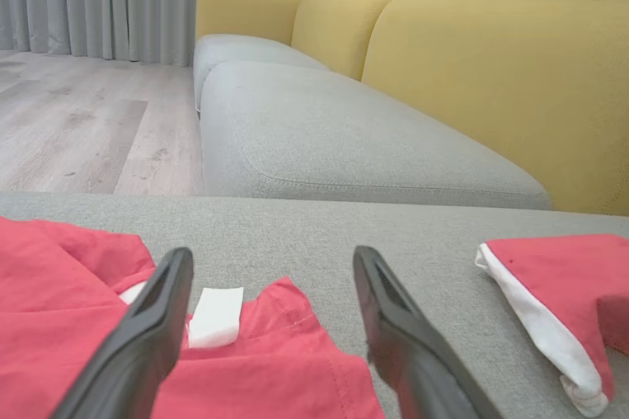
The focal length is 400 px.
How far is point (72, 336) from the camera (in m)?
0.18
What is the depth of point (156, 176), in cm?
132.6
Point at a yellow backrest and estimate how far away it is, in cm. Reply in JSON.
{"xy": [621, 86], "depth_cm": 62.4}
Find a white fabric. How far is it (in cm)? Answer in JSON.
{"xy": [559, 346], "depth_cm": 20.5}
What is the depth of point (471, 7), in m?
1.00
